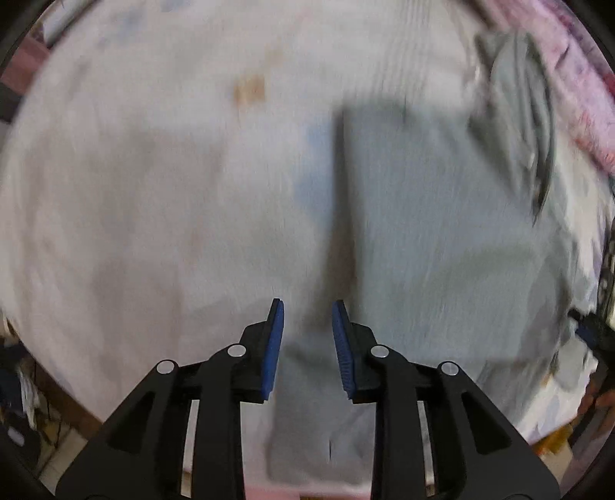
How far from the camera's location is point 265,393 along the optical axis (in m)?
0.067

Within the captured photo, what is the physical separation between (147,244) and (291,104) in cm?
14.7

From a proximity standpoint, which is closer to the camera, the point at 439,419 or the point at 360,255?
the point at 439,419

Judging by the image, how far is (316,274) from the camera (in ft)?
0.485

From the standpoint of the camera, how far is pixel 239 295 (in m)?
0.147

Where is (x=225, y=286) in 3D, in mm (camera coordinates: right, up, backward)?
(-58, -26, -146)

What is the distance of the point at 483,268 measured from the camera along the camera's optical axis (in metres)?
0.152

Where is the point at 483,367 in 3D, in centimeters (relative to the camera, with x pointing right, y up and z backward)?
(16.2, -11.4, -15.5)

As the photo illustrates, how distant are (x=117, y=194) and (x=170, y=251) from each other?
0.074 meters

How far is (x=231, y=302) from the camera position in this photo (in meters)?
0.147

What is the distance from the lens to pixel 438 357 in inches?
5.89

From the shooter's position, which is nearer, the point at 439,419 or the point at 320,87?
the point at 439,419

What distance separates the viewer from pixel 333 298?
14.7 cm

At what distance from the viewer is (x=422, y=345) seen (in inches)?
5.84

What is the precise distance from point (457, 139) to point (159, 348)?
29.8 centimetres

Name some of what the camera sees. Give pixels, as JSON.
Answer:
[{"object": "purple-pink blanket", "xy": [577, 77]}]

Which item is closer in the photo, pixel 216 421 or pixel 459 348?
pixel 216 421

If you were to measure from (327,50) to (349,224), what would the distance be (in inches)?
6.01
